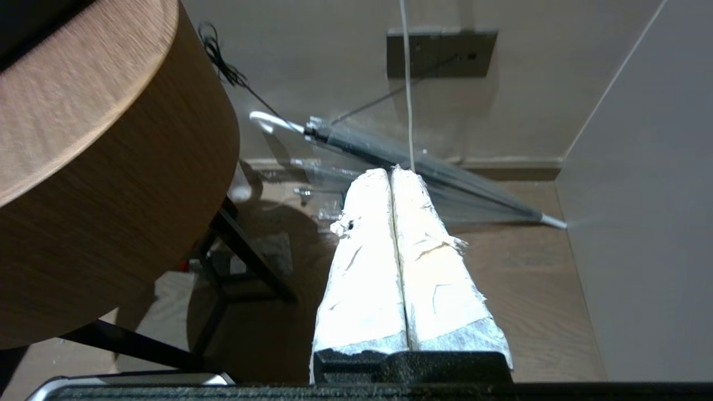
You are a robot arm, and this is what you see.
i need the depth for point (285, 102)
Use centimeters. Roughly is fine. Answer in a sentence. In camera coordinates, point (285, 102) has a depth of 73 centimeters.
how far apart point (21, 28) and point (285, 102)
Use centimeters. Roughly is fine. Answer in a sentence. The straight-line distance between point (21, 28) and point (285, 102) is 45 centimeters.
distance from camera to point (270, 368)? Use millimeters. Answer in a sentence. The camera sees point (270, 368) at a depth of 734 millimeters.
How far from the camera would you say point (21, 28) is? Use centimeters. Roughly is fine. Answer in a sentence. The range from the camera to point (21, 28) is 31 centimeters.
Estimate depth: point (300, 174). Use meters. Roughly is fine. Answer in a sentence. Point (300, 174) is at a depth of 0.96 meters.
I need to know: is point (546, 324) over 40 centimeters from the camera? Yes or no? yes
